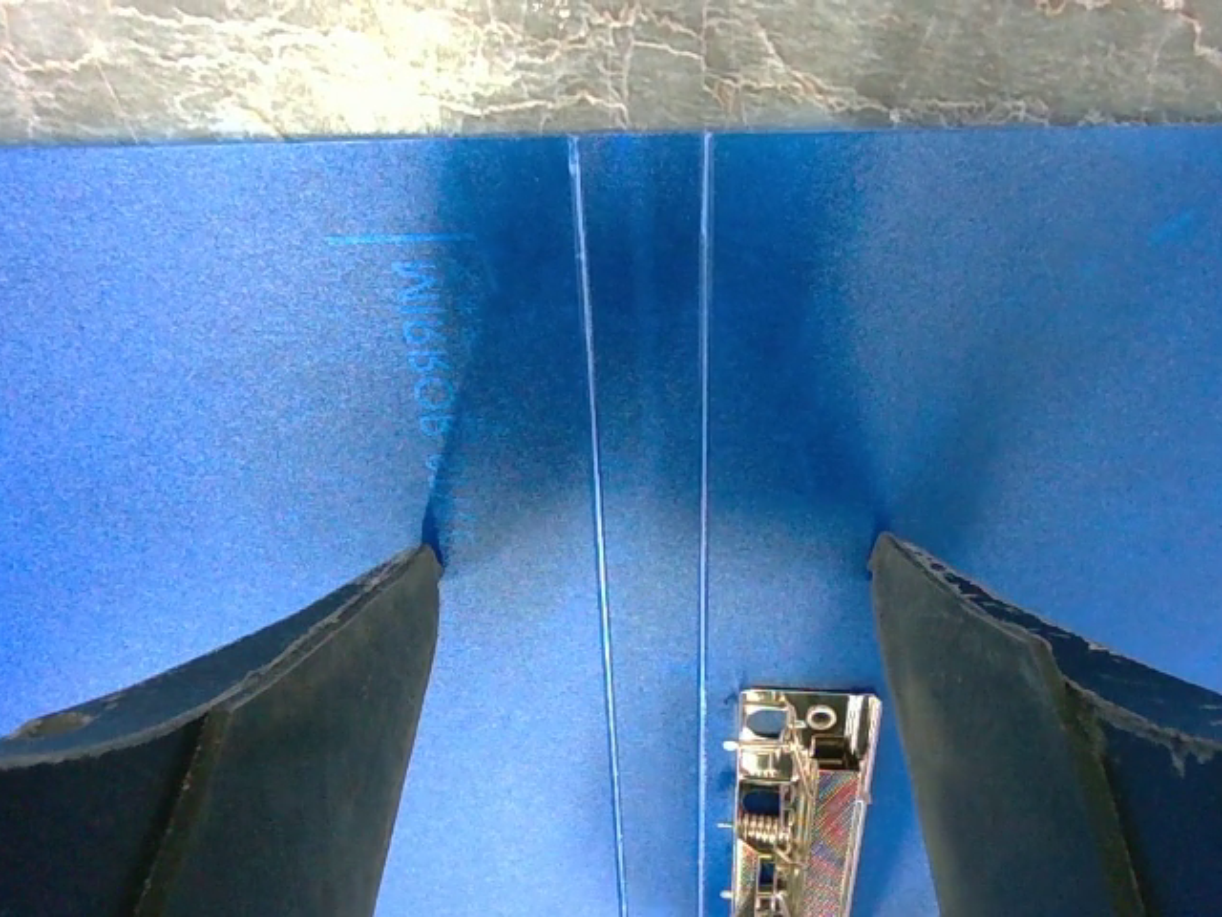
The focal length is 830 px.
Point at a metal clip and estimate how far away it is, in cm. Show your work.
Pixel: (804, 746)
Opposite edges: (736, 803), (867, 803)
Apparent span = 867 − 736 = 131 px
Physical span ≈ 2.9 cm
Depth = focal length × physical span / apparent span = 830 × 2.9 / 131 = 18.4 cm
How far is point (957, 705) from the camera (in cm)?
10.7
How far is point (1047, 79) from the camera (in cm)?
11.5
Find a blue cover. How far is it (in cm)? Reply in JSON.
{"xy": [648, 362], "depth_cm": 13.4}
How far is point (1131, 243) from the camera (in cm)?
12.5
